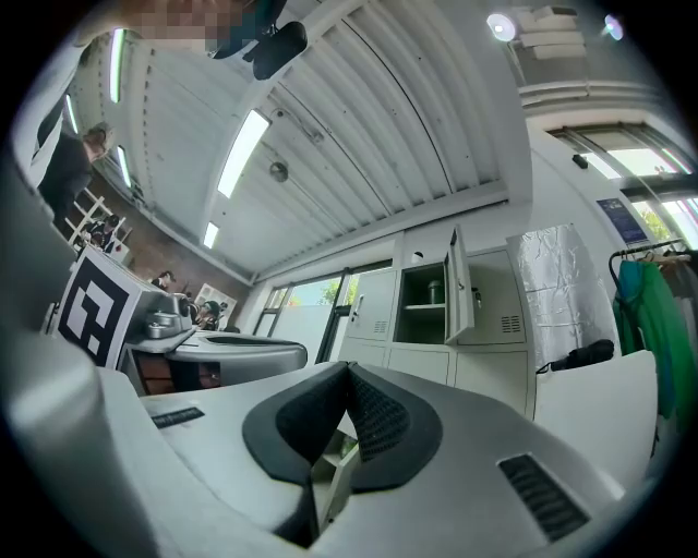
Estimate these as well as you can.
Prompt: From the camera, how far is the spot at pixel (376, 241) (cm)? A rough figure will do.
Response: approximately 194 cm

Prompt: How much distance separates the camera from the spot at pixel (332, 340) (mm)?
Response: approximately 1949 mm

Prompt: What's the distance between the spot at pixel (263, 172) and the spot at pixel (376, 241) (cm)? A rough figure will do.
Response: approximately 163 cm

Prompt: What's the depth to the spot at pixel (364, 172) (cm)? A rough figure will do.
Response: approximately 146 cm

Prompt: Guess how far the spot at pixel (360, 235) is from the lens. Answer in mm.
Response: approximately 2035 mm

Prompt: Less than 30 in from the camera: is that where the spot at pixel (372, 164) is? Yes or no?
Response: no

